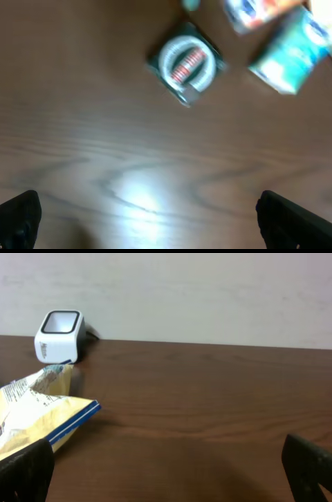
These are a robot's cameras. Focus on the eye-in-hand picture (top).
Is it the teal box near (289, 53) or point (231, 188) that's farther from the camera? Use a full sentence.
Measured from the camera, the farther of the teal box near (289, 53) and point (231, 188) is point (231, 188).
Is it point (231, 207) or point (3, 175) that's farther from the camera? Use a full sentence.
Measured from the camera, the farther of point (231, 207) and point (3, 175) is point (231, 207).
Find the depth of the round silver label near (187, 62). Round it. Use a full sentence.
The camera sees the round silver label near (187, 62) at a depth of 24 cm.
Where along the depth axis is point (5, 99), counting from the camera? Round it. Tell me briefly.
The depth of point (5, 99) is 24 cm.
